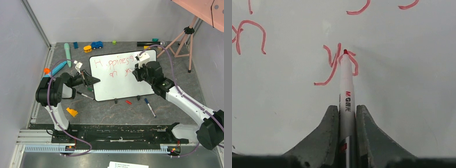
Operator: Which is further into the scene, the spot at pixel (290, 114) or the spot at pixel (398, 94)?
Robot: The spot at pixel (290, 114)
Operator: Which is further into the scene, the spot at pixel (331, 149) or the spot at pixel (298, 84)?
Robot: The spot at pixel (298, 84)
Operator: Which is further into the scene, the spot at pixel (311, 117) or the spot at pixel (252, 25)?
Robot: The spot at pixel (311, 117)
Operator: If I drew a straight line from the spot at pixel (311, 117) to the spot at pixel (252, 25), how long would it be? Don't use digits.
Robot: One hundred one millimetres
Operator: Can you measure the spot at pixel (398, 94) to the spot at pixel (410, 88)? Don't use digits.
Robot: Twelve millimetres
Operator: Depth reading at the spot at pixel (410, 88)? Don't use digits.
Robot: Two hundred millimetres
